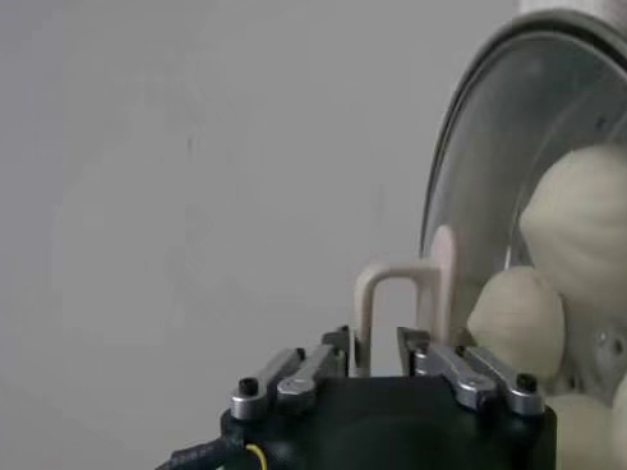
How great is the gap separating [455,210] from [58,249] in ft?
1.51

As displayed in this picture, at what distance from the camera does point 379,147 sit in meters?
0.48

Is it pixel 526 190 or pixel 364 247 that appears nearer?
pixel 526 190

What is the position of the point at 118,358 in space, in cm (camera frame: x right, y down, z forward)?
(-23.1, 14.7, 51.9)

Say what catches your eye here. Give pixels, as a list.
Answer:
- clear cover (483, 192)
- glass (599, 222)

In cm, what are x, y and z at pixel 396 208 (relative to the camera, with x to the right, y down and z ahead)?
(9.8, -3.1, 48.5)

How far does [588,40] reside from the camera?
0.12 meters

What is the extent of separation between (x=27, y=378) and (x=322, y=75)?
50.0 cm

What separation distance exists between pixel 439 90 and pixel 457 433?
42.0 centimetres

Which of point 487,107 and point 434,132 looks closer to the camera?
point 487,107

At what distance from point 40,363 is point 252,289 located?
27.0cm

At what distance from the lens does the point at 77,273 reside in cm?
51.9

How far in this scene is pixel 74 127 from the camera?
0.51 metres

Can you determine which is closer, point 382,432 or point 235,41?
point 382,432

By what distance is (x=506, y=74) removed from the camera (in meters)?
0.21

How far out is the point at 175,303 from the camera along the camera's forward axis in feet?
1.67

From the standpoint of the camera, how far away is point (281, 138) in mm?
488

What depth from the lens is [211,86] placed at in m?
0.49
